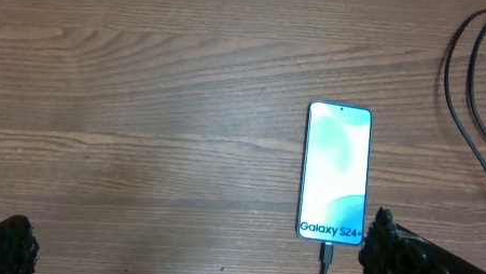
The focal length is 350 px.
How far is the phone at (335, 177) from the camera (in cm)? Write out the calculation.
True span ~ 15.5 cm
Edge pixels: (329, 240), (342, 105)
Span in the image = sqrt((342 - 329)**2 + (240 - 105)**2) = 136 px
Depth = focal length * true span / span in the image = 350 * 15.5 / 136 = 39.9 cm
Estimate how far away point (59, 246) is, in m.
0.38
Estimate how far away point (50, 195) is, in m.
0.38
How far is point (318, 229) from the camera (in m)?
0.39
